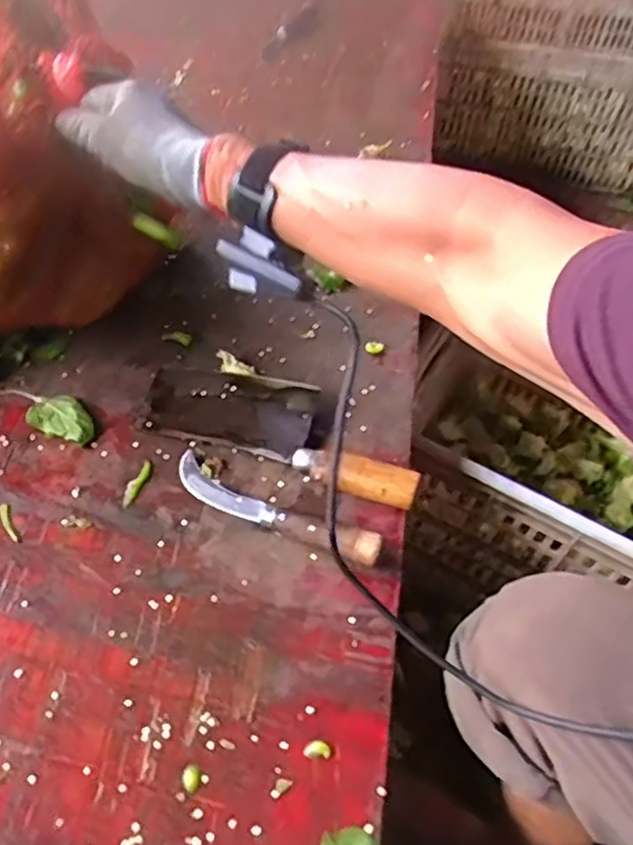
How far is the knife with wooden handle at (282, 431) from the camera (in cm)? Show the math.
Opposite edges: (149, 387), (420, 477)
Real span across the view ≈ 24.3 cm
Apparent span = √((420 - 149)² + (477 - 387)²) = 286 px
Focal length ≈ 690 px
Distance from the camera = focal length · real span / apparent span = 690 · 24.3 / 286 = 58.6 cm
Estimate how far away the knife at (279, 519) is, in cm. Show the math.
Opposite edges: (178, 467), (379, 558)
Real span across the view ≈ 17.2 cm
Apparent span = √((379 - 178)² + (558 - 467)²) = 221 px
Distance from the camera = focal length · real span / apparent span = 690 · 17.2 / 221 = 53.7 cm
